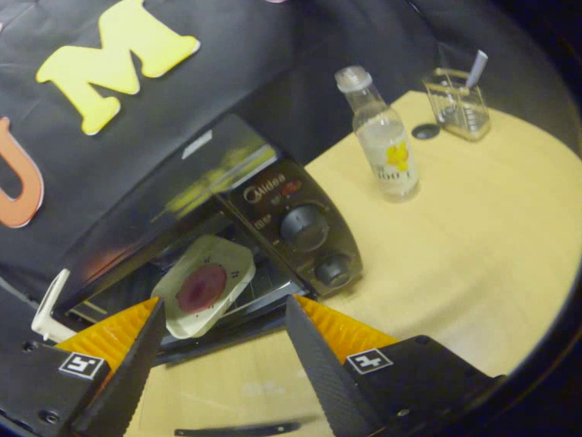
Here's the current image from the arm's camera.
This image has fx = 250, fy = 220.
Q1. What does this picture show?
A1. A gripper is positioned in front of a black countertop oven with a pale dish at its opening, on a light wooden table.

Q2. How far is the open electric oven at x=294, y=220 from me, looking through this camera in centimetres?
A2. 17.2 cm, roughly.

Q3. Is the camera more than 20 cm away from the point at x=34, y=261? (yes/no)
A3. yes

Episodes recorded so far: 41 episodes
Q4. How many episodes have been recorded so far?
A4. 41 episodes

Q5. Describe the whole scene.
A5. A two-fingered gripper with orange and black jaws reaches toward a black Midea oven, where a pale dish with a dark reddish center sits at the opening. The oven is on a light wooden table, with a clear bottle and a small wire basket further back. Behind it is a dark covering with large yellow and orange letters on it.

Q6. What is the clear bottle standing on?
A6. The light wooden table

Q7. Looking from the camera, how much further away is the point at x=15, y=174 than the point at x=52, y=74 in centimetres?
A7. Just about 4.8 cm.

